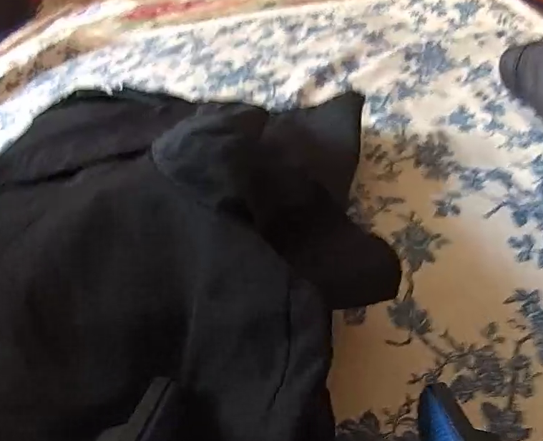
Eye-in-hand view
Say the depth of the spot at pixel 27,85.
(1) 65.5 centimeters
(2) 44.9 centimeters
(3) 95.7 centimeters
Answer:
1
Estimate how far the spot at pixel 31,11 lies from the spot at pixel 353,399 in the physical scene.
(1) 357.5 centimeters
(2) 179.5 centimeters
(3) 712.2 centimeters
(4) 90.1 centimeters
Answer:
2
Is the spot at pixel 232,217 or is the spot at pixel 31,11 the farther one from the camera?
(1) the spot at pixel 232,217
(2) the spot at pixel 31,11
Answer:
2
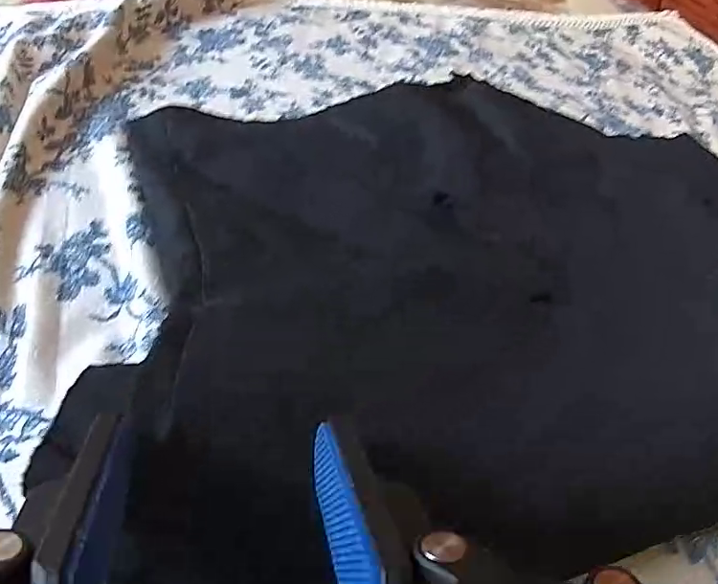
Say the depth of the spot at pixel 120,335.
(1) 46.5 centimeters
(2) 101.3 centimeters
(3) 21.4 centimeters
Answer:
3
Estimate how far the spot at pixel 444,565 lies from the spot at pixel 224,74 in the physical scene.
(1) 24.5 centimeters
(2) 136.0 centimeters
(3) 76.8 centimeters
(4) 43.4 centimeters
Answer:
4
Is the spot at pixel 444,565 or is the spot at pixel 665,90 the farther one from the camera?
(1) the spot at pixel 444,565
(2) the spot at pixel 665,90
Answer:
2
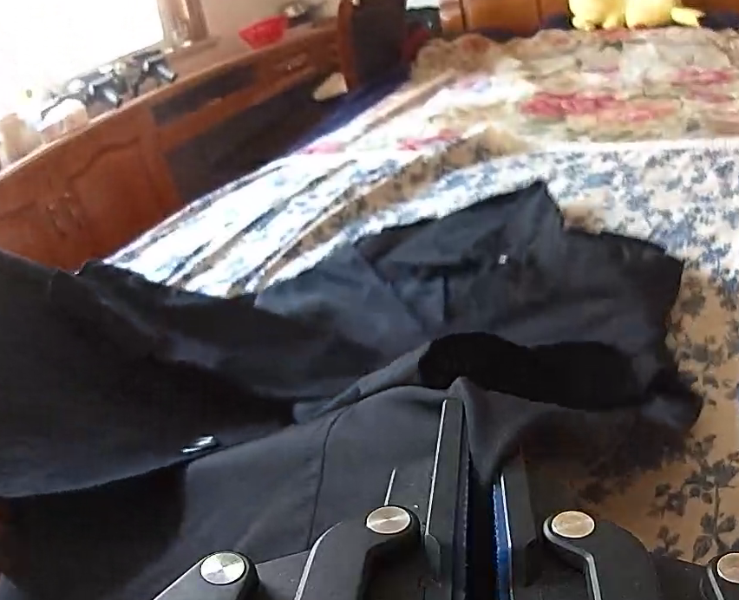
Say the depth of the spot at pixel 114,181.
(1) 136.1 centimeters
(2) 63.0 centimeters
(3) 294.0 centimeters
Answer:
1
Estimate how far the spot at pixel 114,181 lies from the spot at pixel 710,472 in the physical scene.
(1) 669.4 centimeters
(2) 150.1 centimeters
(3) 317.0 centimeters
Answer:
2
Is the spot at pixel 732,206 or is the spot at pixel 546,70 the farther one from the camera?
(1) the spot at pixel 546,70
(2) the spot at pixel 732,206
Answer:
1
